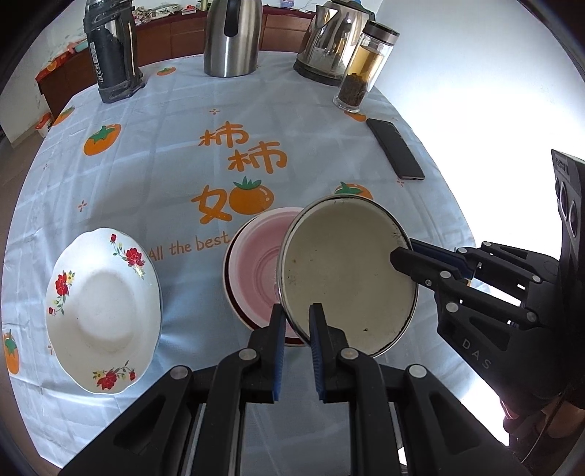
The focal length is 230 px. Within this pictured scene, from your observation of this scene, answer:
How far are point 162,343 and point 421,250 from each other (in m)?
0.26

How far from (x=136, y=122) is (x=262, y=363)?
0.46m

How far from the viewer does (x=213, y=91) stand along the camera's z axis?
1.156 feet

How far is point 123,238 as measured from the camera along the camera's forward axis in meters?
0.18

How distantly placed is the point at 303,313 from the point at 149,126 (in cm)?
40.3

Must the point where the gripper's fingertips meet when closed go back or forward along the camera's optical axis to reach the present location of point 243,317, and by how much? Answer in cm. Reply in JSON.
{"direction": "forward", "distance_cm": 4.1}

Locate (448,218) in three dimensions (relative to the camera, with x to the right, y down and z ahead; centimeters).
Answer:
(29.3, -6.5, 35.5)

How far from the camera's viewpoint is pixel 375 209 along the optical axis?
6.02 inches

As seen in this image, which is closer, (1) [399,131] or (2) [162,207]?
(2) [162,207]

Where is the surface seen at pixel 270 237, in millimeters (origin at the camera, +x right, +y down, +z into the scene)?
(-24, -14, 221)

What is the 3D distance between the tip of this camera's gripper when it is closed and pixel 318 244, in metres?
0.05

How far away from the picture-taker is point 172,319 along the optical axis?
0.686ft

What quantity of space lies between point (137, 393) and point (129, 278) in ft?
0.43

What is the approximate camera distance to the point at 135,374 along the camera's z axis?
0.14 m

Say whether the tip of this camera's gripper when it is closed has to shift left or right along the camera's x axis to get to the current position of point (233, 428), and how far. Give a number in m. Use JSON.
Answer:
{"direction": "left", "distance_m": 0.016}

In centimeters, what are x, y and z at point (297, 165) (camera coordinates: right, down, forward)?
(0.4, -12.8, 31.4)

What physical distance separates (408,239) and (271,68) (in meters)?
0.55

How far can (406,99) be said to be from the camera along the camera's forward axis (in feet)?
4.95

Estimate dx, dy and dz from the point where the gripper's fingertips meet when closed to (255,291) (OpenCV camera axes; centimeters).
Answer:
(-3.9, 0.4, 8.6)

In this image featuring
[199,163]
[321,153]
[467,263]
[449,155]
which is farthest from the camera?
[449,155]

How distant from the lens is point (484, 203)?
1.09 m

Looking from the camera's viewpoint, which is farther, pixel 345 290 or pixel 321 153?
pixel 321 153

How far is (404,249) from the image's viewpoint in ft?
0.48

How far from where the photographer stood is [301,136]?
13.40 inches

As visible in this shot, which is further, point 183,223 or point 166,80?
point 166,80

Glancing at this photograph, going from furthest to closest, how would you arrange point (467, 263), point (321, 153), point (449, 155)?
1. point (449, 155)
2. point (321, 153)
3. point (467, 263)

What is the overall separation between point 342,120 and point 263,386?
455 millimetres
